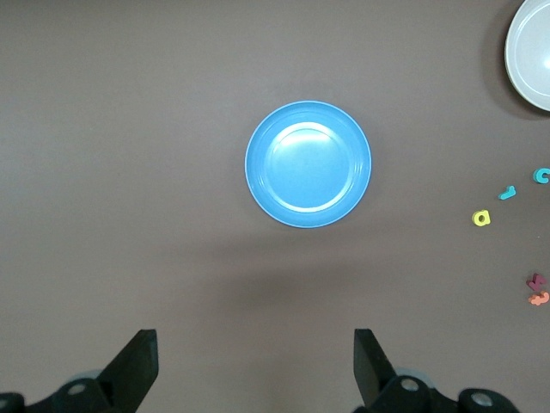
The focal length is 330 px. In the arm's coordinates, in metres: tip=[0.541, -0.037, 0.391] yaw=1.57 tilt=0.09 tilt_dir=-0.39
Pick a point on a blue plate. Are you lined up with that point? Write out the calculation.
Blue plate: at (308, 152)
Going straight down, the gripper lands at: (279, 207)
Gap right in the image: about 0.048 m
Gap up in the image: about 0.087 m
Image right, in the arm's axes = (cos(yaw), sin(yaw)) = (cos(1.57), sin(1.57)) = (0.001, 1.000)
Image up, in the arm's axes = (-sin(yaw), cos(yaw)) = (-1.000, 0.001)
Move = gap right * image right + gap up * image up = 0.048 * (0.001, 1.000) + 0.087 * (-1.000, 0.001) = (-0.087, 0.048) m
Target = tip + move = (0.541, -0.037) + (-0.087, 0.048) = (0.454, 0.011) m
Distance to move = sqrt((-0.087)^2 + 0.048^2) = 0.099 m
Lined up (within 0.02 m)? 0.099 >= 0.02, so no
